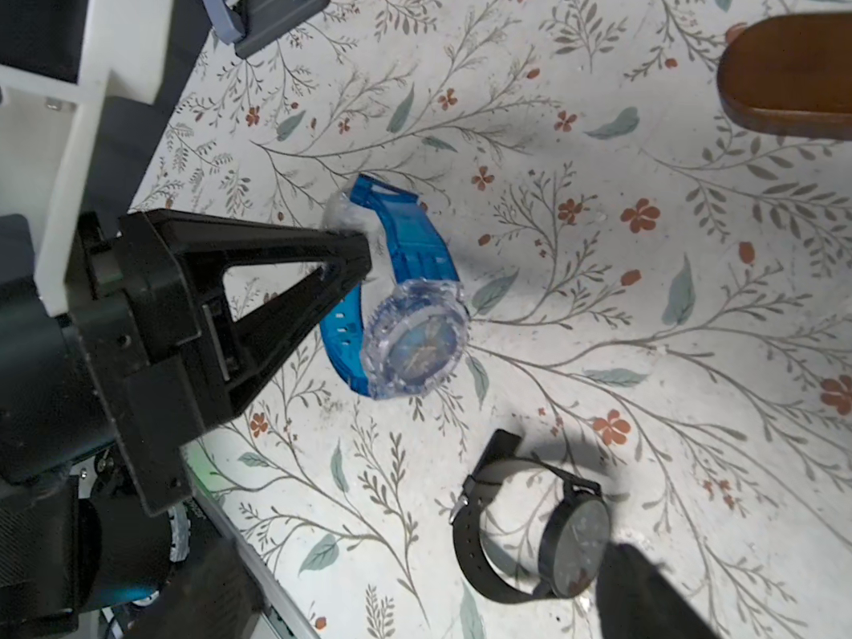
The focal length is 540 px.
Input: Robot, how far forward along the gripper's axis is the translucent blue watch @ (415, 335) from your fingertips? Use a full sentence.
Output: Along the tool axis, the translucent blue watch @ (415, 335) sits beyond the tool tip by 74 mm.
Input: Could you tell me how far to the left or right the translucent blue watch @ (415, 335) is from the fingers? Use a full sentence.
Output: The TCP must translate sideways to align with the translucent blue watch @ (415, 335), by 4 mm left.
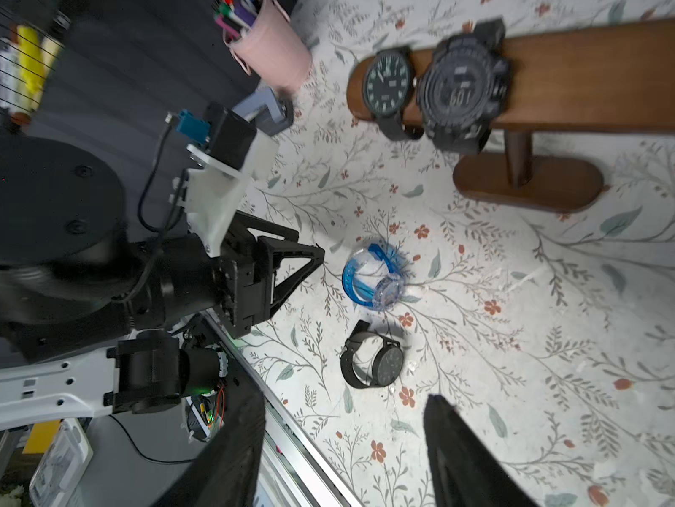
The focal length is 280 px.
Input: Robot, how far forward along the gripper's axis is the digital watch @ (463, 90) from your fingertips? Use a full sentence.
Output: Along the tool axis, the digital watch @ (463, 90) sits beyond the tool tip by 130 mm.
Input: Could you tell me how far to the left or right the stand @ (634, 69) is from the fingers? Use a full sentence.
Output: The TCP must translate sideways to align with the stand @ (634, 69), by 139 mm right.
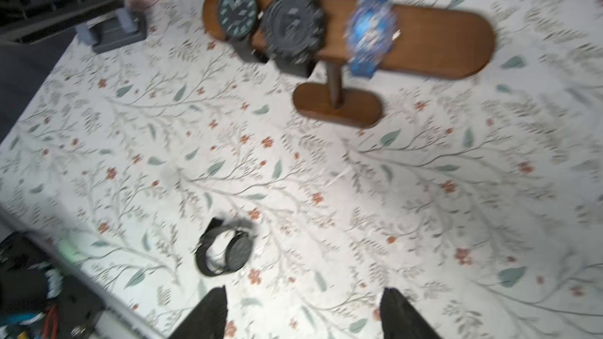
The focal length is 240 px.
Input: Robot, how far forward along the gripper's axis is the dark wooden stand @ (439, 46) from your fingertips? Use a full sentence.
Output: Along the tool axis, the dark wooden stand sits beyond the tool tip by 143 mm.
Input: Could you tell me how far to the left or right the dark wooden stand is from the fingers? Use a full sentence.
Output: The TCP must translate sideways to align with the dark wooden stand, by 101 mm right.
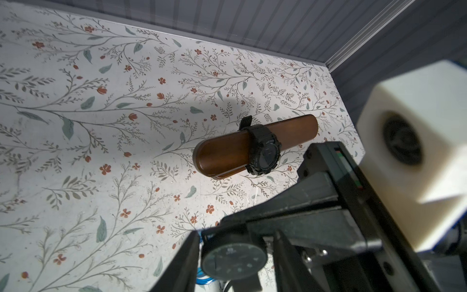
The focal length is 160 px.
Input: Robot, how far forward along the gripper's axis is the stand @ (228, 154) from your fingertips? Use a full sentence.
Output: Along the tool axis, the stand sits beyond the tool tip by 118 mm.
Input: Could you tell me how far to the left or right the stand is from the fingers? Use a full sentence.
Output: The TCP must translate sideways to align with the stand, by 7 mm left.
